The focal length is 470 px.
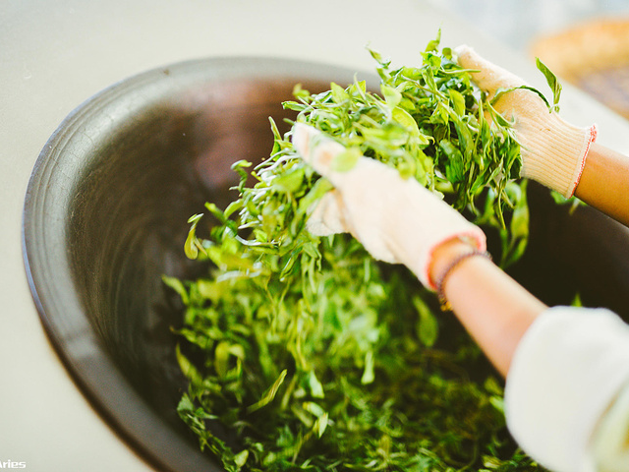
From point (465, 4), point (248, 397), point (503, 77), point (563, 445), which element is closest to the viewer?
point (563, 445)

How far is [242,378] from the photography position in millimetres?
885

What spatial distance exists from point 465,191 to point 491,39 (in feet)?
2.38

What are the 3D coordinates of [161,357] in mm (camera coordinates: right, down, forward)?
(-264, 209, 812)

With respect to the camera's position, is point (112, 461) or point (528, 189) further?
point (528, 189)

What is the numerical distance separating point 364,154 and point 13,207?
1.54 feet

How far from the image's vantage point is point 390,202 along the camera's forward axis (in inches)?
20.0

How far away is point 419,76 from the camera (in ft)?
2.22

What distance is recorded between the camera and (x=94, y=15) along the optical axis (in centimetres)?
92

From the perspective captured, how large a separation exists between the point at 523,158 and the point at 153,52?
0.69 m

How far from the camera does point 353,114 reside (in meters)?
0.58

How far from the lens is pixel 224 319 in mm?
928

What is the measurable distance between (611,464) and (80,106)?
79cm

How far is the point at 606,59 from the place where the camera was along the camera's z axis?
205cm

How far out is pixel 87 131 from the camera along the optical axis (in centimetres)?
69

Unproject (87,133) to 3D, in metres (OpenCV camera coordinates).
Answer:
(-0.33, -0.15, 0.69)

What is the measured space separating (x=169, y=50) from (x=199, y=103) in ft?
0.57

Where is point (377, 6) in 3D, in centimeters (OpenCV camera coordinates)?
(16, -59, 120)

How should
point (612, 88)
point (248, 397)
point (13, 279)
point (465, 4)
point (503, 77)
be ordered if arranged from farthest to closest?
point (465, 4)
point (612, 88)
point (248, 397)
point (503, 77)
point (13, 279)

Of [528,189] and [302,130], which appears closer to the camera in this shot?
[302,130]

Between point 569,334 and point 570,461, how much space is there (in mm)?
103

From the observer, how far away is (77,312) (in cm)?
54

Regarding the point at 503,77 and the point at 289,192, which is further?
the point at 503,77
